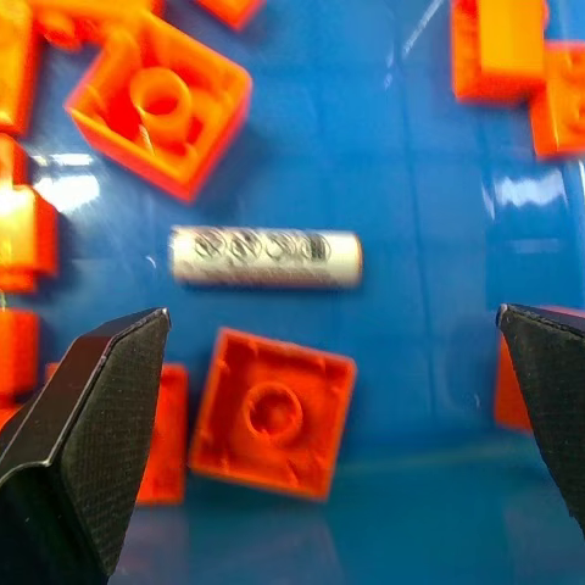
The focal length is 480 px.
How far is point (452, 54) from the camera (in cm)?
15.0
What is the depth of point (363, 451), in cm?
13.1
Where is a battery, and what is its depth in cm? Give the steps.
Pixel: (266, 258)
Edge pixels: (169, 254), (360, 260)
Apparent size = √((360 - 169)² + (260 - 254)²) = 191 px
Actual size ≈ 5.1 cm
Depth = focal length × actual size / apparent size = 480 × 5.1 / 191 = 12.8 cm
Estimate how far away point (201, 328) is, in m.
0.129
